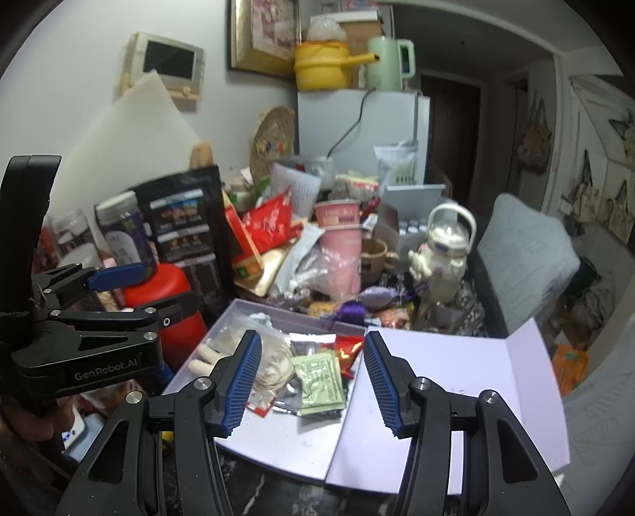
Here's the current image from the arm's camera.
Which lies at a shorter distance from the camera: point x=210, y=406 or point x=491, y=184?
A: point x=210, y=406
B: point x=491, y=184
A
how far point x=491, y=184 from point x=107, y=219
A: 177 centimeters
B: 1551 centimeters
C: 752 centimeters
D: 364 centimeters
D
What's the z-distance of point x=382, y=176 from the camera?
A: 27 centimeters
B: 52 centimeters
B
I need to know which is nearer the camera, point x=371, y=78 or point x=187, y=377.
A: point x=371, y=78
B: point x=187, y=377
B
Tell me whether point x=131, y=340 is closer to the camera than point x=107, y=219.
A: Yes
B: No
A
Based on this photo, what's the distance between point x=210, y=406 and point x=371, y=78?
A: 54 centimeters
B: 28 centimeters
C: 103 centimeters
C
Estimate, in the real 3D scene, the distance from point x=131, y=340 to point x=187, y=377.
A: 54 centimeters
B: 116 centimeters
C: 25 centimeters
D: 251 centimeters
C
